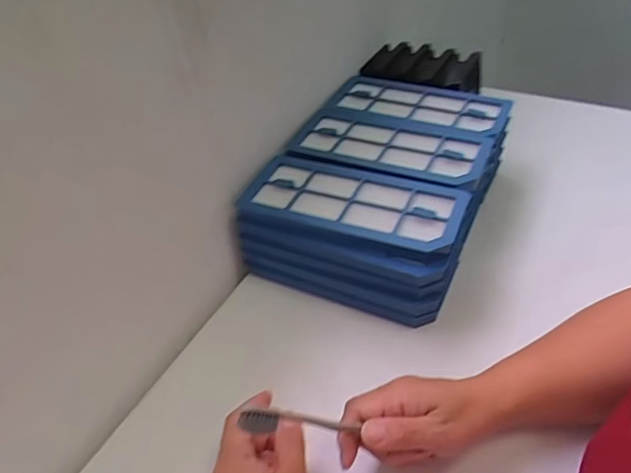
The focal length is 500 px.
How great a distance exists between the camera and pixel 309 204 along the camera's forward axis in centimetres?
46.8

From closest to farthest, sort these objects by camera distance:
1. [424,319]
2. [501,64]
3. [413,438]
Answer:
[413,438]
[424,319]
[501,64]

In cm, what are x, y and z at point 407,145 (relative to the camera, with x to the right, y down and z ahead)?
(9.8, -9.7, 52.1)

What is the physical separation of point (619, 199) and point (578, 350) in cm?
35.4

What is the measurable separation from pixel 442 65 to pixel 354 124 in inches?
7.13

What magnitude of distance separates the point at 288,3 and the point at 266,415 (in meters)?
0.522

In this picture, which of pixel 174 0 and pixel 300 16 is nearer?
pixel 174 0

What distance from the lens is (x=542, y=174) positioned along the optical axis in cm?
64.3

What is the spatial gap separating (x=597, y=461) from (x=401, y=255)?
203 mm

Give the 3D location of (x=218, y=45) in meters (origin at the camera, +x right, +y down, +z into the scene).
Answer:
(-0.143, -0.284, 0.750)

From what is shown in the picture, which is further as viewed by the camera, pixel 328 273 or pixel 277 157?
pixel 277 157

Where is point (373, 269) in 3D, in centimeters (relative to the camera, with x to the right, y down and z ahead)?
(5.2, 2.9, 44.2)

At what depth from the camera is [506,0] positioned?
64.9 centimetres

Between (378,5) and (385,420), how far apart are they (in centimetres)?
49.1

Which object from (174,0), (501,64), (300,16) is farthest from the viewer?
(501,64)

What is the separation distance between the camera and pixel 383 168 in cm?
49.4

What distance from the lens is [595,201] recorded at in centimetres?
63.6

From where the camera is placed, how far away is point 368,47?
0.725 m

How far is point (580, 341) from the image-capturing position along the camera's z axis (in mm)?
370

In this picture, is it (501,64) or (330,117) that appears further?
(501,64)

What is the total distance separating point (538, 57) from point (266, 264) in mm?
575

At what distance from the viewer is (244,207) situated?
1.558 feet

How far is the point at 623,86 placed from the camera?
2.839 ft
